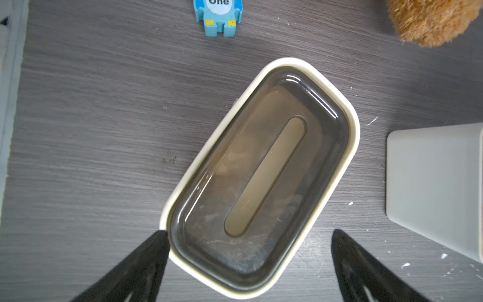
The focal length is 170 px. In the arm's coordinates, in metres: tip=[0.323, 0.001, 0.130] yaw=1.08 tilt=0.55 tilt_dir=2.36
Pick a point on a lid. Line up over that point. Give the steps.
Lid: pixel (247, 201)
Where the gripper would land: (230, 194)
Gap right in the picture ≈ 0.020 m
Gap up in the picture ≈ -0.011 m
Picture right, in the arm's axes = (cos(yaw), sin(yaw)) = (cos(1.08), sin(1.08)) = (0.471, 0.882)
Picture up, in the arm's axes = (-sin(yaw), cos(yaw)) = (-0.882, 0.471)
Move = gap right × picture right + gap up × picture up = 0.020 × (0.471, 0.882) + (-0.011) × (-0.882, 0.471) = (0.019, 0.012) m
Target = tip + move = (0.323, 0.001) + (0.019, 0.012) = (0.342, 0.013) m
Distance to move = √(0.019² + 0.012²) = 0.022 m
Lined up before moving (within 0.02 m)? 0.022 ≥ 0.02, so no
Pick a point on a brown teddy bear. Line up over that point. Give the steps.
Brown teddy bear: pixel (428, 22)
Where the gripper would land: (230, 194)
Gap right in the picture ≈ 0.208 m
Gap up in the picture ≈ 0.177 m
Picture right, in the arm's axes = (cos(yaw), sin(yaw)) = (cos(1.08), sin(1.08)) = (0.471, 0.882)
Picture up, in the arm's axes = (-sin(yaw), cos(yaw)) = (-0.882, 0.471)
Move = gap right × picture right + gap up × picture up = 0.208 × (0.471, 0.882) + 0.177 × (-0.882, 0.471) = (-0.058, 0.267) m
Target = tip + move = (0.323, 0.001) + (-0.058, 0.267) = (0.265, 0.268) m
Distance to move = √((-0.058)² + 0.267²) = 0.273 m
Lined up before moving (within 0.02 m)? 0.273 ≥ 0.02, so no
